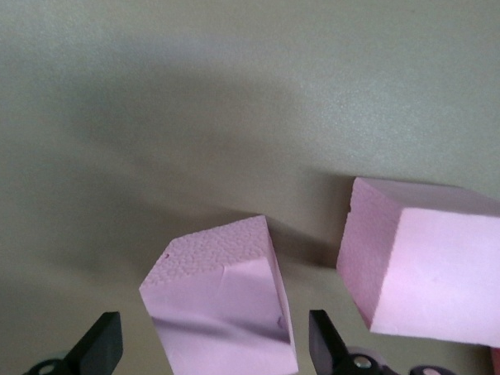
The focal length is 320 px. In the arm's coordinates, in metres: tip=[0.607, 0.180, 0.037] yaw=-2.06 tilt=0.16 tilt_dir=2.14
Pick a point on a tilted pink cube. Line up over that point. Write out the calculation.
Tilted pink cube: pixel (219, 317)
Going straight down, the gripper lands at: (216, 314)
Error right in the picture ≈ 0.005 m
Error up in the picture ≈ 0.015 m
Picture right, in the arm's axes = (cos(yaw), sin(yaw)) = (cos(-2.06), sin(-2.06)) = (-0.470, -0.883)
Picture up, in the arm's axes = (-sin(yaw), cos(yaw)) = (0.883, -0.470)
Move = error right × picture right + error up × picture up = 0.005 × (-0.470, -0.883) + 0.015 × (0.883, -0.470) = (0.011, -0.011) m
New position = tip + move = (0.607, 0.180) + (0.011, -0.011) = (0.618, 0.169) m
Length of the move = √(0.011² + (-0.011)²) = 0.016 m
Lined up before the move (within 0.02 m)? 0.016 < 0.02, so yes
